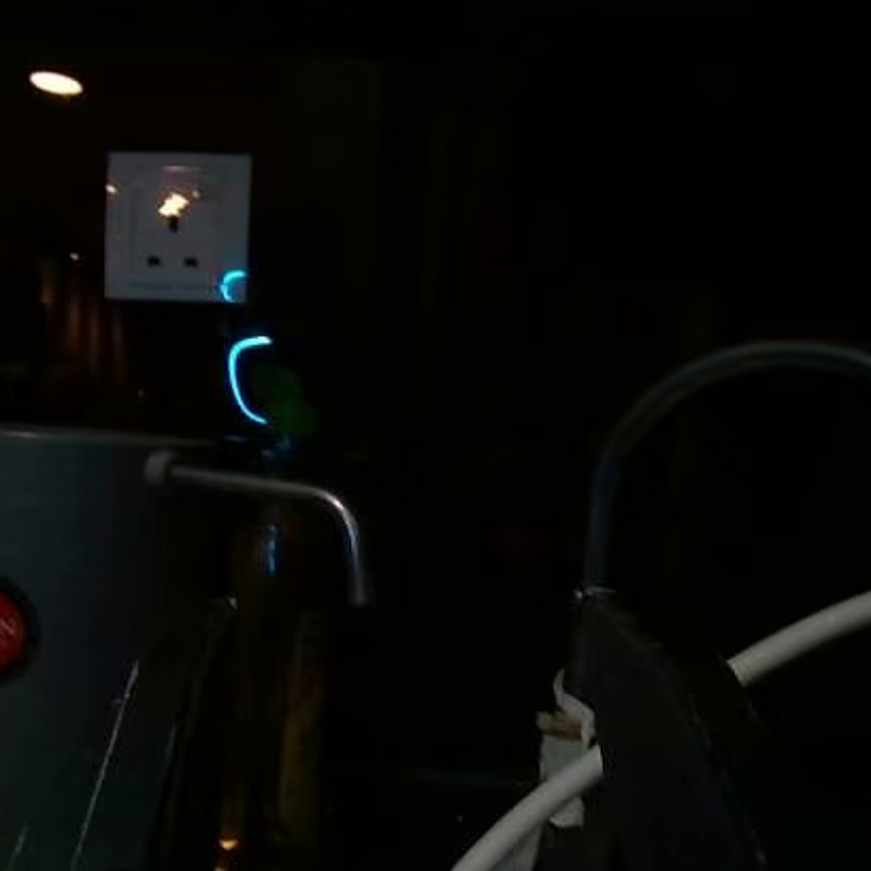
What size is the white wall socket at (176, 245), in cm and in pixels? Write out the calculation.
Real span ≈ 8.0 cm
Endpoints: (175, 299), (178, 154)
Span in the image = √((178 - 175)² + (299 - 154)²) = 145 px
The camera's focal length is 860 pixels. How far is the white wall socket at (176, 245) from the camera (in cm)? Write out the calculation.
Distance from the camera = focal length × real span / span in the image = 860 × 8.0 / 145 = 47.4 cm
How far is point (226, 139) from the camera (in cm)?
47.8
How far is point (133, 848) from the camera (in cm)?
6.5
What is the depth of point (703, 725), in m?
0.076
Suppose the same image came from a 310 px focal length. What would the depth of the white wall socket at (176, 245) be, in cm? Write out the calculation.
Distance from the camera = focal length × real span / span in the image = 310 × 8.0 / 145 = 17.1 cm
